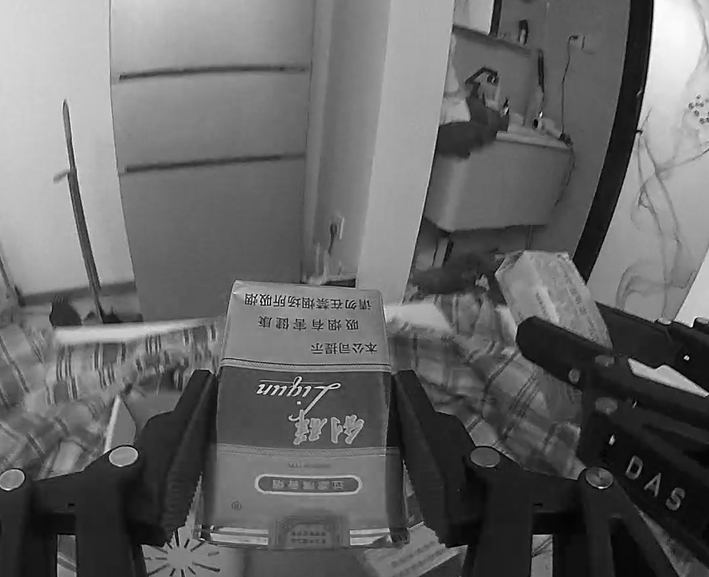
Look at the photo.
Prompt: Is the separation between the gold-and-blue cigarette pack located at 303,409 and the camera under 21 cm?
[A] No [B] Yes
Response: B

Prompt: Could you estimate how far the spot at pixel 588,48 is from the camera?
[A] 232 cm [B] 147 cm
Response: B

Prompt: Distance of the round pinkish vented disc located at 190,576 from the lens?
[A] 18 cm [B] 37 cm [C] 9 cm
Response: A

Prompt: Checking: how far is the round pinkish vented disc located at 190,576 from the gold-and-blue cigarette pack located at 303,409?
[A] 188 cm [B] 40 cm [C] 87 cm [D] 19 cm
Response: D

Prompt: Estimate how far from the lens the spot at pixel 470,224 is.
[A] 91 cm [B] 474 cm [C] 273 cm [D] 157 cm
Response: D

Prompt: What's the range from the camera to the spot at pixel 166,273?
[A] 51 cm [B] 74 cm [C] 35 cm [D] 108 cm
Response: D

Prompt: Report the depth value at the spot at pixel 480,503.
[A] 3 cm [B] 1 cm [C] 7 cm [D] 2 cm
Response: C

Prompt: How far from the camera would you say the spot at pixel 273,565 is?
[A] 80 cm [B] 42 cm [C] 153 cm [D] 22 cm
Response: D

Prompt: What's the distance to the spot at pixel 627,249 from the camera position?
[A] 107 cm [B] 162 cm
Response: B

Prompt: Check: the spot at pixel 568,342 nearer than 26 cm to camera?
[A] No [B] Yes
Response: B

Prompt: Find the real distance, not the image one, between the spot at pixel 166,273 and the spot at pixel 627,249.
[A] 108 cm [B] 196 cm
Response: B

